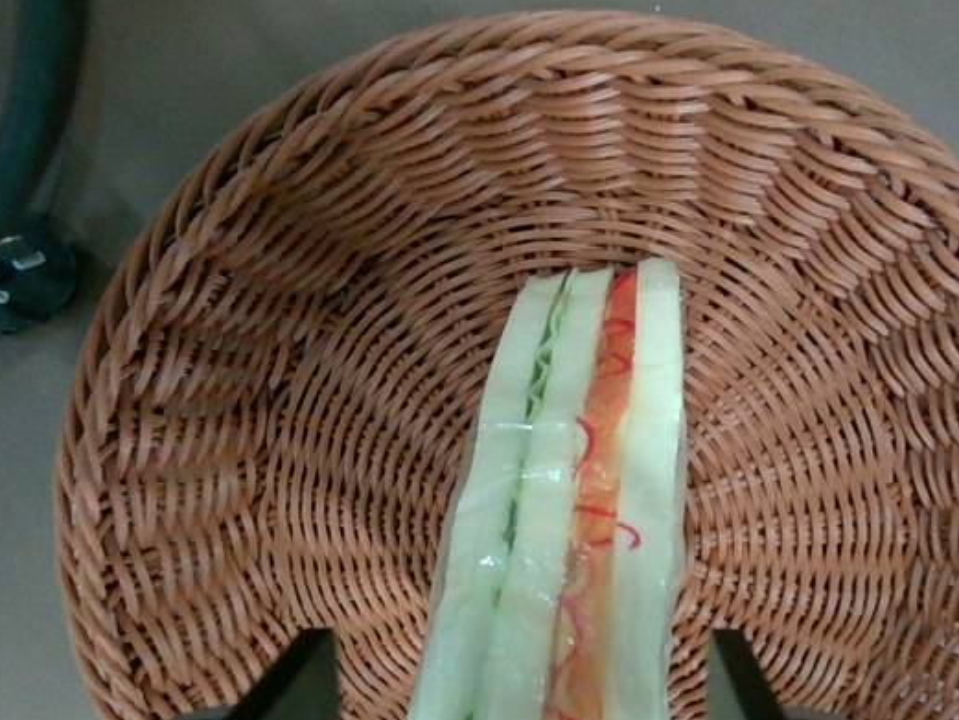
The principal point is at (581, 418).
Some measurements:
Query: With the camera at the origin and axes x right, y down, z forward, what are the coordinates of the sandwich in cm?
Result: -0.3, 2.9, 14.8
